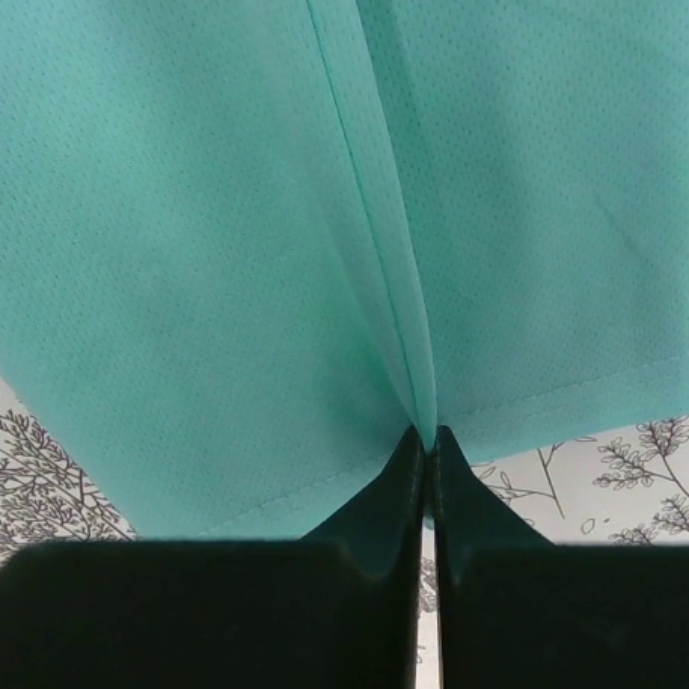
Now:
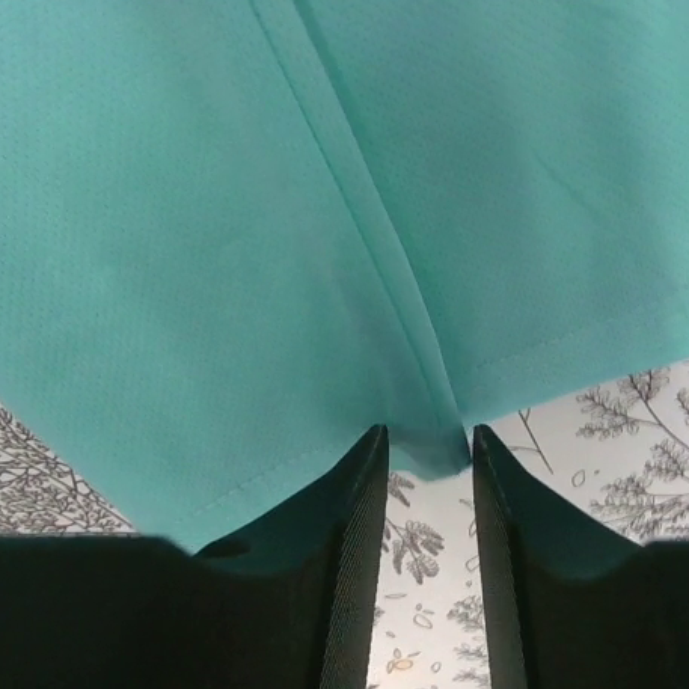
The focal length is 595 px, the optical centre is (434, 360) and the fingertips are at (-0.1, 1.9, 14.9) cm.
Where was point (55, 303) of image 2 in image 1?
[96, 300]
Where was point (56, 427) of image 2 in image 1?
[80, 431]
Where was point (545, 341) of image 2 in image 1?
[578, 382]
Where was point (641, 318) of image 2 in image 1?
[674, 367]
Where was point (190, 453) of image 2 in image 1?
[214, 468]
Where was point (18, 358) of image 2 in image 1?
[52, 355]
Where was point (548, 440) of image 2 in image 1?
[564, 487]
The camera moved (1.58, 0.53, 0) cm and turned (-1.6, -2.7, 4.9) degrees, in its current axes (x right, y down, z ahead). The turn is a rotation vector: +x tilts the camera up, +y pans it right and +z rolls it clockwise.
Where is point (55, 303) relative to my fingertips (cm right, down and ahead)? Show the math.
In image 1: (96, 300)
Lens distortion: small
Without the rotation = (96, 300) rotated by (1.6, 2.7, -4.9) degrees = (127, 312)
Shift in x = 127 - 55 = 72 px
Pixels from centre = 127 - 434 = -307 px
Depth = (focal length · move right - pixels from centre · move ahead) / shift = (595 · 1.58 - (-307) · 0) / 72 = (940.1 - 0) / 72 = 940.1 / 72 = 13.1 cm
Right of the camera ≈ -8.5 cm
Down from the camera ≈ -1.3 cm
From the fingertips = (right, down, depth) - fingertips = (-8.5, -1.3, 13.1) - (-0.1, 1.9, 14.9) = (-8.4, -3.2, -1.8) cm
Between the fingers? no
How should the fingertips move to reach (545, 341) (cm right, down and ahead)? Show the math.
In image 1: (578, 382)
Lens distortion: small
Without the rotation = (578, 382) rotated by (1.6, 2.7, -4.9) degrees = (609, 352)
Shift in x = 609 - 545 = 64 px
Pixels from centre = 609 - 434 = 175 px
Depth = (focal length · move right - pixels from centre · move ahead) / shift = (595 · 1.58 - 175 · 0) / 64 = (940.1 - 0) / 64 = 940.1 / 64 = 14.7 cm
Right of the camera = (x - centre x) · depth / focal length = (545 - 434) · 14.7 / 595 = 2.7 cm
Down from the camera = (y - centre y) · depth / focal length = (341 - 360) · 14.7 / 595 = -0.5 cm
From the fingertips = (right, down, depth) - fingertips = (2.7, -0.5, 14.7) - (-0.1, 1.9, 14.9) = (2.8, -2.4, -0.2) cm
Between the fingers? no
